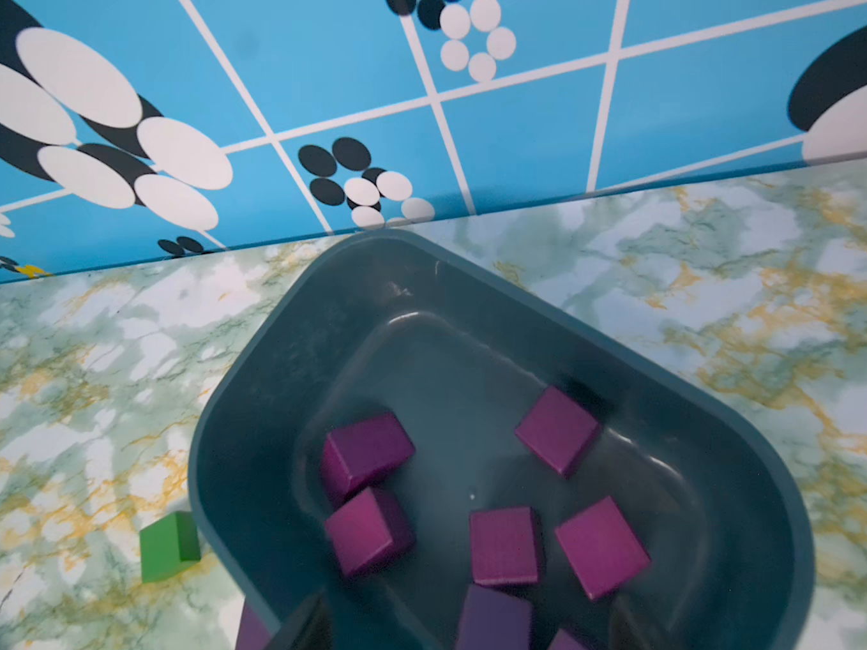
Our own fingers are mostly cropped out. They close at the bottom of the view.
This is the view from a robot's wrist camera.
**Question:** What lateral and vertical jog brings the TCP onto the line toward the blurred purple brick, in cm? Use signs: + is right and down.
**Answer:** (1.2, 8.3)

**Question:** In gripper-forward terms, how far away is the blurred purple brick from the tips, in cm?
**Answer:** 4.9

